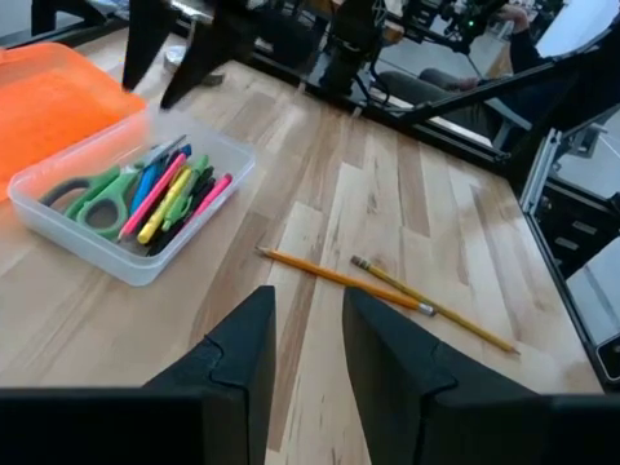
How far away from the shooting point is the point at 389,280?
0.436 metres

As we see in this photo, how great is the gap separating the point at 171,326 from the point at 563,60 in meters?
0.711

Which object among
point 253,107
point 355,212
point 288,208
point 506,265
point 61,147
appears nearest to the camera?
point 61,147

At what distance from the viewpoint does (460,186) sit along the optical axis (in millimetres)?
698

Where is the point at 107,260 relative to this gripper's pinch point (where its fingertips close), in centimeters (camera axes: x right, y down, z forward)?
(-15.1, 0.0, 18.8)

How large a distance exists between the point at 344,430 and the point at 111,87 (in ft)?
1.400

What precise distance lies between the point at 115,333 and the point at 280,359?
0.121m

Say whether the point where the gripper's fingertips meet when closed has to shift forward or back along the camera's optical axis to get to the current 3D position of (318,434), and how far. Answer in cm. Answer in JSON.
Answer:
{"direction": "forward", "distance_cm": 17.3}

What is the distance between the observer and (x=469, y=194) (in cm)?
68.4

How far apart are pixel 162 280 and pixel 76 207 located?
9.4cm

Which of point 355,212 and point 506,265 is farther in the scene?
point 506,265

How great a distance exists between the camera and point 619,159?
12.078 feet

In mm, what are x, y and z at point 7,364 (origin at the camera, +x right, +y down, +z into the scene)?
(-181, 79, 234)

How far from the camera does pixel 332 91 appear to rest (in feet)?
2.450

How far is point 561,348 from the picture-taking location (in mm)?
468

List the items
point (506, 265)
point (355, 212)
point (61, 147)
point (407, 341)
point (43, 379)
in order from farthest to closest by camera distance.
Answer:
1. point (506, 265)
2. point (355, 212)
3. point (61, 147)
4. point (43, 379)
5. point (407, 341)

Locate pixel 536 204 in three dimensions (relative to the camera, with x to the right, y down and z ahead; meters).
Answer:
(0.377, -0.046, 0.728)

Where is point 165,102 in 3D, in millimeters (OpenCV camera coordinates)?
(-108, -97, 305)

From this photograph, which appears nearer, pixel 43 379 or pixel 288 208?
pixel 43 379

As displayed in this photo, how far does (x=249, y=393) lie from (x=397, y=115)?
30.00 inches

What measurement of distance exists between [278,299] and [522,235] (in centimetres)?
44.8

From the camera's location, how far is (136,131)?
432 mm

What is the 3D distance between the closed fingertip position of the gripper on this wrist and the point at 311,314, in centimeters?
25.8

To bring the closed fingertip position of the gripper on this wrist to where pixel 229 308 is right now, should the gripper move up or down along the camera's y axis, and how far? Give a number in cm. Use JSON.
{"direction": "down", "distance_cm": 4.1}

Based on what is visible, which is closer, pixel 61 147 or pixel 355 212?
pixel 61 147

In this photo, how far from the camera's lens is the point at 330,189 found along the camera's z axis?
0.534m

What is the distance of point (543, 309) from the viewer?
512 mm
